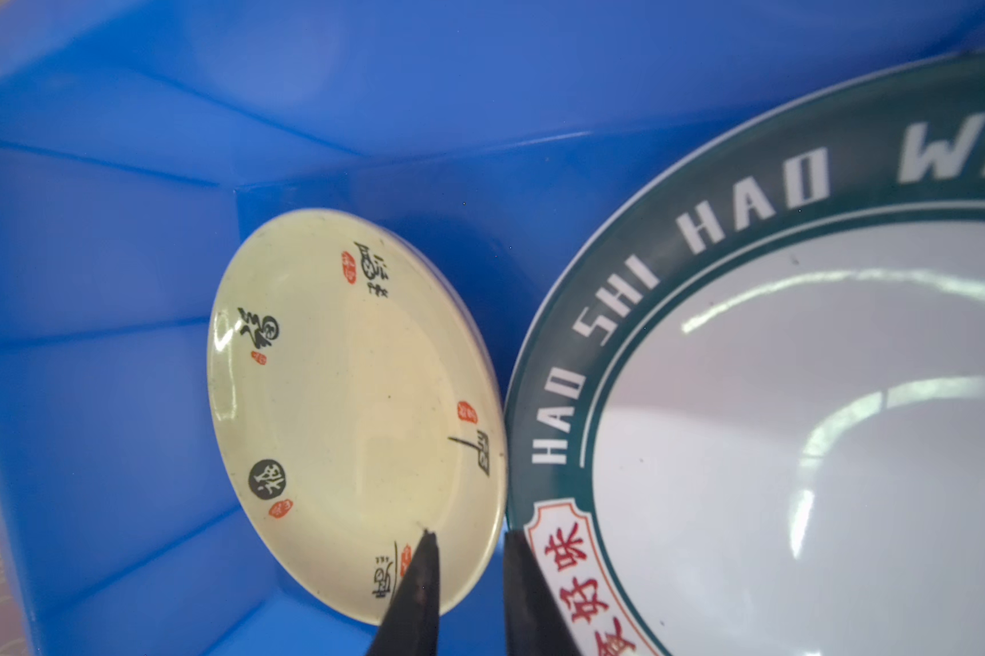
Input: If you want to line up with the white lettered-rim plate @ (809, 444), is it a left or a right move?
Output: right
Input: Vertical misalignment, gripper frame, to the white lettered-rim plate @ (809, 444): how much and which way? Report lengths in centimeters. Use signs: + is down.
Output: -1.9
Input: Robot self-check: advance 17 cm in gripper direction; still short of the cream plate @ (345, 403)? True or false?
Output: False.
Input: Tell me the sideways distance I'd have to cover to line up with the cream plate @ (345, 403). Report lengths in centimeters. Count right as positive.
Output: -5.1
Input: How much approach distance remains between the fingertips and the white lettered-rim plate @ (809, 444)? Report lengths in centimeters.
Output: 1.4
